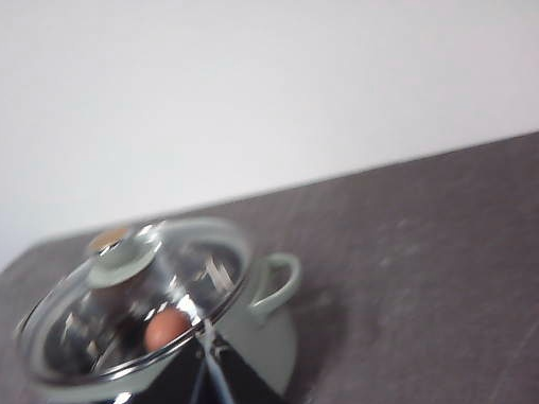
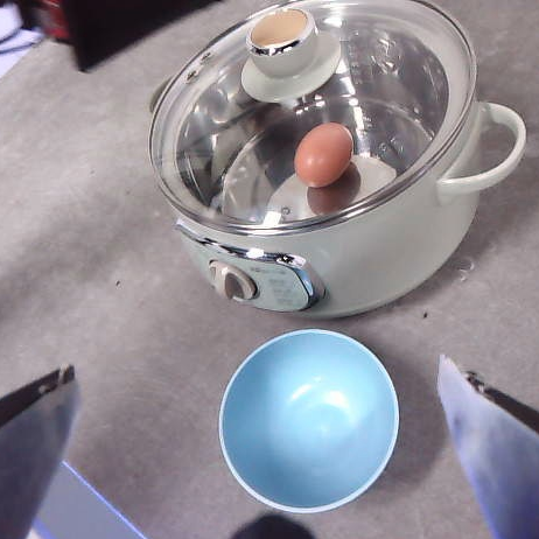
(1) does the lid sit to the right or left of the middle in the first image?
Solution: left
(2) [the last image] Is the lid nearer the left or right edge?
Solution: right
